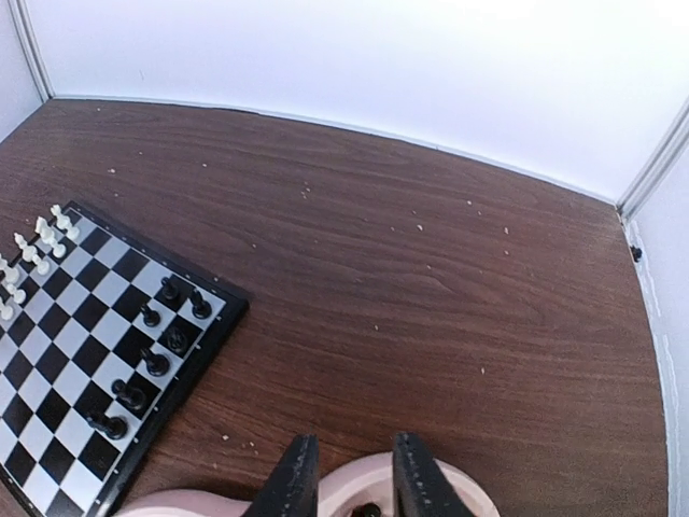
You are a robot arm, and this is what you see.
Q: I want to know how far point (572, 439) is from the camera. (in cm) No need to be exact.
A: ~27 cm
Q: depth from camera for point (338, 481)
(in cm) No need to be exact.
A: ~21 cm
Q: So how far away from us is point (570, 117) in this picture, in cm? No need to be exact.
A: ~44 cm
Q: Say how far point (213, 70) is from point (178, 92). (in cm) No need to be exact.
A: ~9 cm
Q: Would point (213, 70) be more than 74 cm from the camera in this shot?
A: no
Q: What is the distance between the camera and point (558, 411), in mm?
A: ~286 mm
